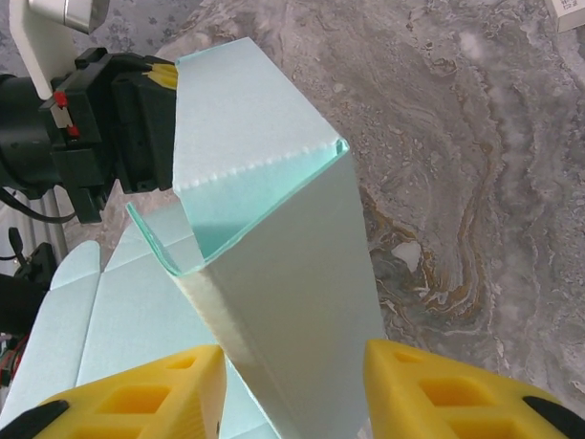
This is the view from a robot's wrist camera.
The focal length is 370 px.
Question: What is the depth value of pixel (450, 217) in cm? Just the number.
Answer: 25.1

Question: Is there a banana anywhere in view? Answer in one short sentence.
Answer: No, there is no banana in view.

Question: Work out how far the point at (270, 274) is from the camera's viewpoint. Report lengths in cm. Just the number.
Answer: 7.9

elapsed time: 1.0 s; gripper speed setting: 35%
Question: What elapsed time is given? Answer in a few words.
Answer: 1.0 s

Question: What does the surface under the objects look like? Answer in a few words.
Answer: Grey-brown marble-patterned surface

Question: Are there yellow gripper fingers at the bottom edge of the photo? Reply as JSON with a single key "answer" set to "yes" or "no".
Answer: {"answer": "yes"}

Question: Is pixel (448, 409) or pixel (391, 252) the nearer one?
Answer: pixel (448, 409)

